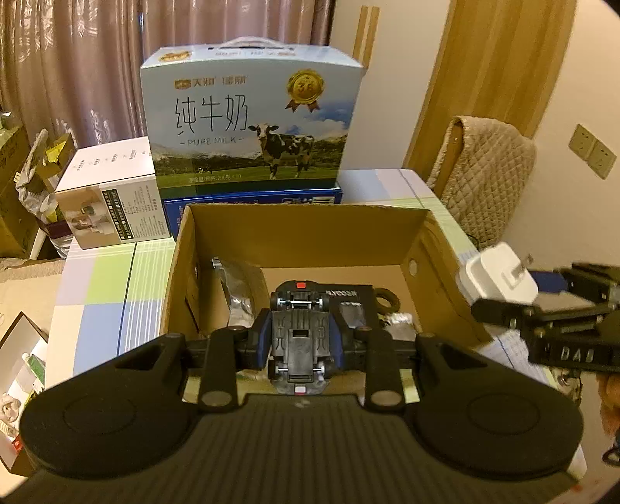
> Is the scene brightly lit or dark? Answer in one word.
Bright
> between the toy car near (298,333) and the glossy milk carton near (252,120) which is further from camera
the glossy milk carton
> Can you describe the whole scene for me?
A gripper is holding a small toy vehicle over an open cardboard box on a table with a checked cover. Behind the box are a large milk carton box and a smaller white and brown box, with curtains further back. On the right, another gripper holds a white object near a chair draped with a quilted cover.
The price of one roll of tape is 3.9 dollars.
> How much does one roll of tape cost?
3.9 dollars
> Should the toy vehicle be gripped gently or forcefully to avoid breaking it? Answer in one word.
Gently
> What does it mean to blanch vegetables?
Boil briefly, then cool in ice water
